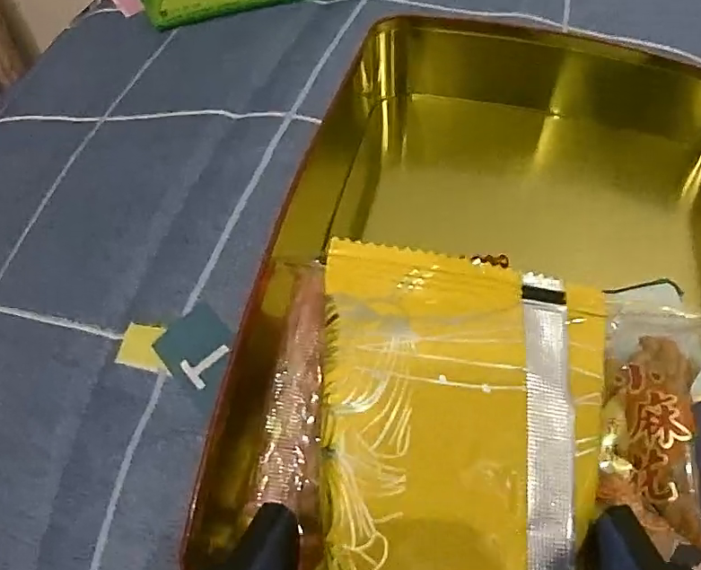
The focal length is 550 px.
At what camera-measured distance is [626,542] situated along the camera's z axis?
0.08 metres

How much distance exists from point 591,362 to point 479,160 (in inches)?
5.53

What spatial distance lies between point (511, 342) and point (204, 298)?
0.13m

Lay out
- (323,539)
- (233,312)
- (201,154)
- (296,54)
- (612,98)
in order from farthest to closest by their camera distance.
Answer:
(296,54) → (201,154) → (612,98) → (233,312) → (323,539)

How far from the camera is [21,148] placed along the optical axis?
0.29 metres

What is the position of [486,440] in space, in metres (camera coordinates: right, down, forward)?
(0.027, 0.031, 0.105)

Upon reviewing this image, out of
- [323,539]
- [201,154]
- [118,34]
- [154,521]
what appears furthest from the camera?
[118,34]

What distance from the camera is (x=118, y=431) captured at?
184 millimetres

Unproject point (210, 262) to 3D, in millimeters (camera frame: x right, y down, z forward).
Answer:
(-57, -10, 218)

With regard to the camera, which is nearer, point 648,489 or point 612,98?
point 648,489

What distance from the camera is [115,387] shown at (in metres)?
0.19

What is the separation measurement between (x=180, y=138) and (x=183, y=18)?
5.00 inches

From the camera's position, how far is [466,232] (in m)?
0.21

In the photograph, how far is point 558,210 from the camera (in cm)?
21.5

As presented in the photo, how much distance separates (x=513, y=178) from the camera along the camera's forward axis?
226 millimetres

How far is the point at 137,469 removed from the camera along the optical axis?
17.5 cm

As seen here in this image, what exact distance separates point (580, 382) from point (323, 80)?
0.22 meters

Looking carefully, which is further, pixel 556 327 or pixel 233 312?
pixel 233 312

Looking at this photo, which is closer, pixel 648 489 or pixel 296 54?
pixel 648 489

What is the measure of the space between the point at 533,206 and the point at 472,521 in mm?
152

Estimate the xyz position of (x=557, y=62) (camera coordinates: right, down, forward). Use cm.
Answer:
(8.8, -10.3, 22.1)

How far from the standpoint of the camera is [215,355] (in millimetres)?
194

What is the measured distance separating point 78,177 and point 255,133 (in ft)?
0.33
